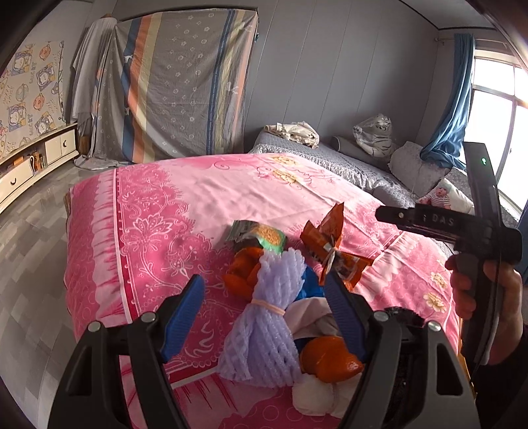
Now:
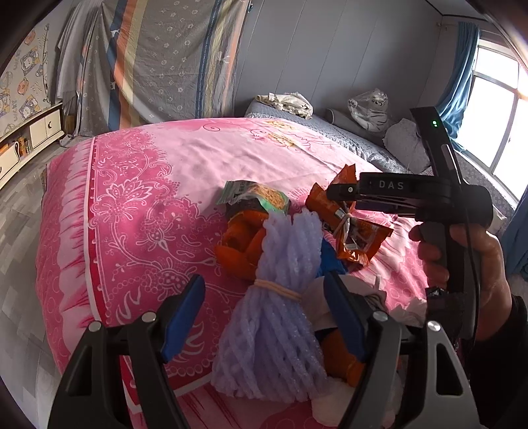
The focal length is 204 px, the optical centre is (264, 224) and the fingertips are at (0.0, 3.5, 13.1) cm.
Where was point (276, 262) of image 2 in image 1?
[266, 287]
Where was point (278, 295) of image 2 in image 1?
[267, 310]
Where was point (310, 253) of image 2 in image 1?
[291, 281]
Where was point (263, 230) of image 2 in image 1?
[259, 264]
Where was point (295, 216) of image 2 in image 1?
[283, 253]
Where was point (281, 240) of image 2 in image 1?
[271, 271]
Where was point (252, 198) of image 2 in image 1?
[253, 238]
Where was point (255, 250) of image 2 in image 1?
[253, 278]
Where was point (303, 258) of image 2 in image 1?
[285, 285]
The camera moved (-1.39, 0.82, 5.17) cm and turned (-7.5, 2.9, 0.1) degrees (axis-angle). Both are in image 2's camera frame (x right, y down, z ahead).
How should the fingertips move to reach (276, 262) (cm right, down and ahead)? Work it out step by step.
Same point in image 1: (266, 287)
Lens distortion: small
Corrected for the turn = (266, 287) rotated by (7.5, -2.9, -0.1) degrees = (256, 259)
Parallax in x = 256 - 276 = -20 px
Pixels from centre = 256 - 264 = -8 px
Depth = (focal length * move right - pixels from centre * move ahead) / parallax = (204 * (-1.39) - (-8) * 5.17) / (-20) = (-283.56 - (-41.36)) / (-20) = -242.2 / (-20) = 12.1 cm
Right of the camera = (x - centre x) * depth / focal length = (276 - 264) * 12.1 / 204 = 0.7 cm
Down from the camera = (y - centre y) * depth / focal length = (262 - 224) * 12.1 / 204 = 2.3 cm
Offset = (right, down, depth) - fingertips = (0.7, 2.3, 12.1) - (0.0, 3.5, 13.1) = (0.7, -1.2, -1.0) cm
Between the fingers? maybe
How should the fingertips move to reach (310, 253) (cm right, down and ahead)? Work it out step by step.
Same point in image 1: (291, 281)
Lens distortion: small
Corrected for the turn = (291, 281) rotated by (7.5, -2.9, -0.1) degrees = (280, 253)
Parallax in x = 280 - 310 = -30 px
Pixels from centre = 280 - 264 = 16 px
Depth = (focal length * move right - pixels from centre * move ahead) / parallax = (204 * (-1.39) - 16 * 5.17) / (-30) = (-283.56 - 82.72) / (-30) = -366.28 / (-30) = 12.2 cm
Right of the camera = (x - centre x) * depth / focal length = (310 - 264) * 12.2 / 204 = 2.8 cm
Down from the camera = (y - centre y) * depth / focal length = (253 - 224) * 12.2 / 204 = 1.7 cm
Offset = (right, down, depth) - fingertips = (2.8, 1.7, 12.2) - (0.0, 3.5, 13.1) = (2.8, -1.8, -0.9) cm
Between the fingers? no
